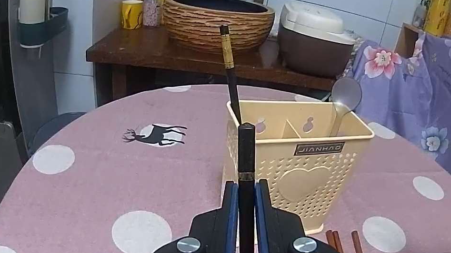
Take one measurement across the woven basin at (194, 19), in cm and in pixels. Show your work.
Physical size ≈ 33.9 cm
Edge pixels: (164, 18), (270, 30)
Size in the image = √((270 − 164)² + (30 − 18)²) = 107 px
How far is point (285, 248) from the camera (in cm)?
7.6
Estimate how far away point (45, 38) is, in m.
0.628
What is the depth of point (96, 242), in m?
0.273
